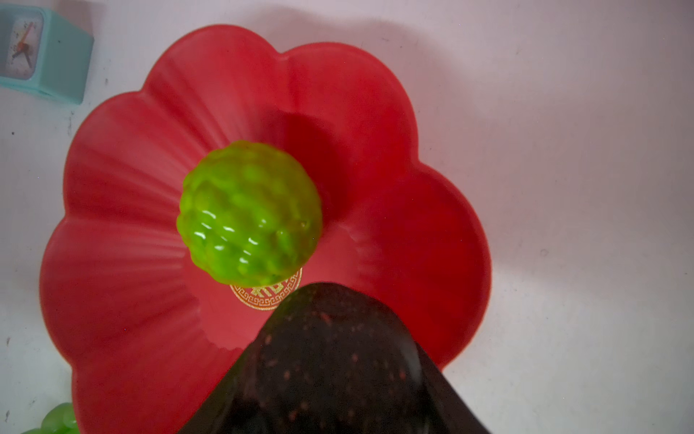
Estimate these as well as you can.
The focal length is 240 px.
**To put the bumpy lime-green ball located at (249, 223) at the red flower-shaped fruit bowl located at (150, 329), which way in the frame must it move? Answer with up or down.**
Down.

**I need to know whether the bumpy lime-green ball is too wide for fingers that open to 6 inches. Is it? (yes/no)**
No.

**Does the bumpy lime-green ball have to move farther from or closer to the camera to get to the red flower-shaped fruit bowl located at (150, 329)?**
Farther.

